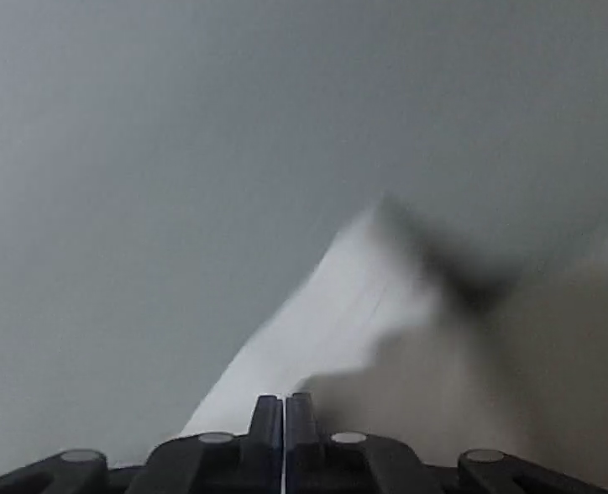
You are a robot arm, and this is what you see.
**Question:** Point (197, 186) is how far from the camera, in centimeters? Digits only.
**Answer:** 13.4

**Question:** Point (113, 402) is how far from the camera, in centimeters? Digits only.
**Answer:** 15.8

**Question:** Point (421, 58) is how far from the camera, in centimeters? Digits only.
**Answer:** 11.6

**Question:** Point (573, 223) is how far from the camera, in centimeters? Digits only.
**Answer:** 11.6

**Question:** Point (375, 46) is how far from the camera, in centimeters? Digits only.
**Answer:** 11.7

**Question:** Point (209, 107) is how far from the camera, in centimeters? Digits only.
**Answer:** 12.8

